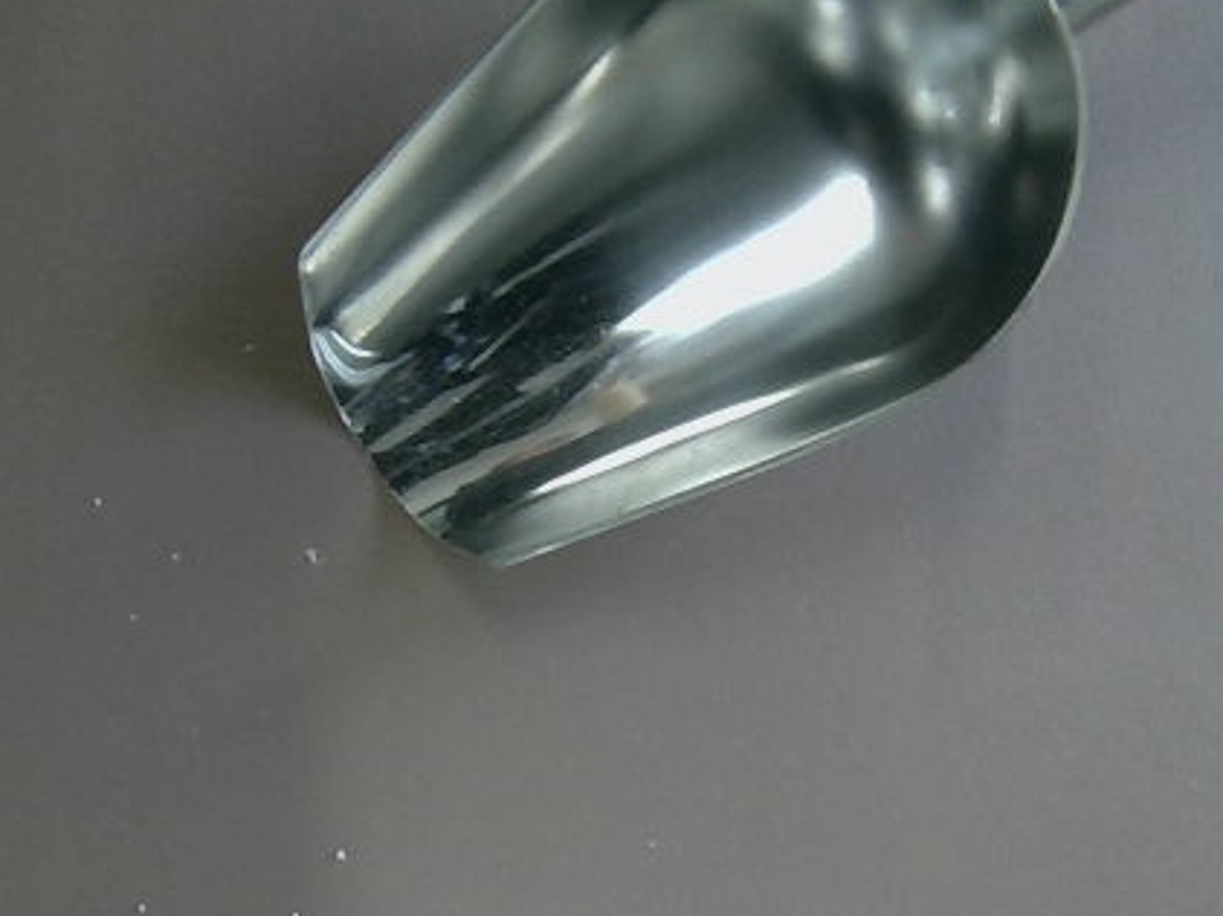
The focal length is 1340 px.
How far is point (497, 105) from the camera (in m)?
0.239
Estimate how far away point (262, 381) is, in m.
0.270
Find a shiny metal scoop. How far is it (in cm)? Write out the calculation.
Pixel: (728, 201)
Opposite edges: (316, 357), (1069, 56)
Size in the image = √((1069 - 316)² + (357 - 56)²) = 811 px
Physical size ≈ 14.5 cm
Depth = focal length · physical size / size in the image = 1340 · 14.5 / 811 = 24.0 cm
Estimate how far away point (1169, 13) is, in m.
0.270
